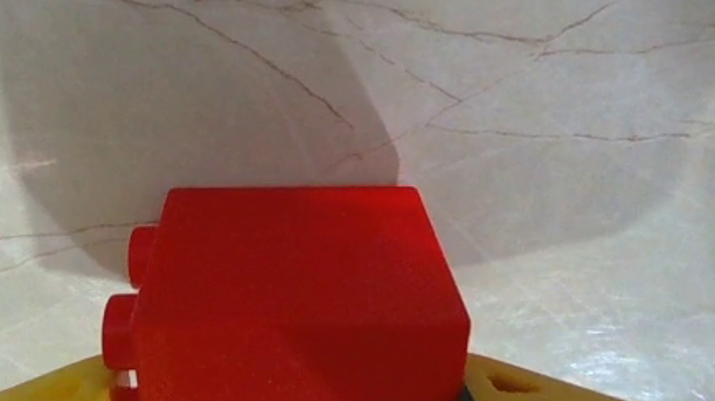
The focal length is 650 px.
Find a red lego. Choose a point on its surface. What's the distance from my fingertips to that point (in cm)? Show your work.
Where the fingertips would meet: pixel (285, 391), depth ~ 9.3 cm
Red lego: pixel (291, 335), depth ~ 7.5 cm
Forward = object depth - fingertip depth = 7.5 - 9.3 = -1.8 cm
Right of the fingertips ~ 0.0 cm
Down from the fingertips ~ -1.3 cm
Straight-line distance = sqrt(forward**2 + right**2 + down**2) = sqrt((-1.8)**2 + 0.0**2 + (-1.3)**2) = 2.2 cm
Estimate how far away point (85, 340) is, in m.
0.113
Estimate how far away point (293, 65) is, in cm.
9.2
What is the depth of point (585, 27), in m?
0.092
